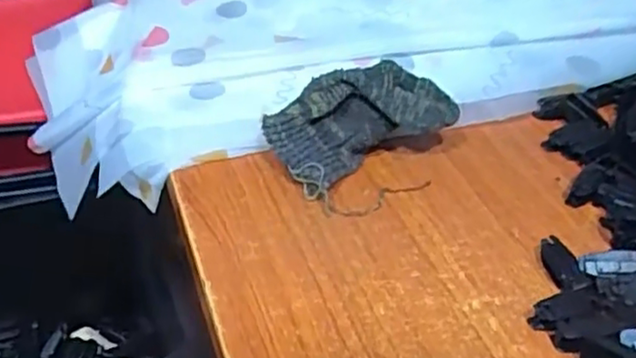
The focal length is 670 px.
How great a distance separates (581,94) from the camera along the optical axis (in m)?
0.624

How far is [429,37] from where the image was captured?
24.95 inches

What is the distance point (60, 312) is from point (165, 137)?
1.942 feet

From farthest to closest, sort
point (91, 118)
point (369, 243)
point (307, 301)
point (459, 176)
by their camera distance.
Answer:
point (91, 118), point (459, 176), point (369, 243), point (307, 301)

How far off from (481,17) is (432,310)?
31.3 cm

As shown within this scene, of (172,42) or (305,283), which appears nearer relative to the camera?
(305,283)

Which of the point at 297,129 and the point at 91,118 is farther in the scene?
the point at 91,118

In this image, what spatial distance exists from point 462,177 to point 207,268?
0.757 feet

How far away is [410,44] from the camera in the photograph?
0.630 meters

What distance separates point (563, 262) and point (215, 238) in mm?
244

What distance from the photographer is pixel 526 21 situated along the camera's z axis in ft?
2.098

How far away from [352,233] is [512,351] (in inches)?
5.44

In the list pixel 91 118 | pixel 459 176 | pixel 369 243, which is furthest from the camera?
pixel 91 118

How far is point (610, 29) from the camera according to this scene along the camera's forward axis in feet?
2.115

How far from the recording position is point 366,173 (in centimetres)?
54.1

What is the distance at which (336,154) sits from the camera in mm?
530

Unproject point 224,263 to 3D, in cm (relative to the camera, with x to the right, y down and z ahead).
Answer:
(-6.4, 5.8, 46.5)

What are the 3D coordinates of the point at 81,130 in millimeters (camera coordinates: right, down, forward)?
(-219, -45, 623)

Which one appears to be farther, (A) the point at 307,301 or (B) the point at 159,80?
(B) the point at 159,80

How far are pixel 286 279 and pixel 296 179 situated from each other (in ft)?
0.308

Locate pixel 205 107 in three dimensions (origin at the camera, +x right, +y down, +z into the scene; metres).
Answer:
(-0.098, -0.062, 0.586)

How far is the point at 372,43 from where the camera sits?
0.628 metres

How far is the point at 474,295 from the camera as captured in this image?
0.456 m
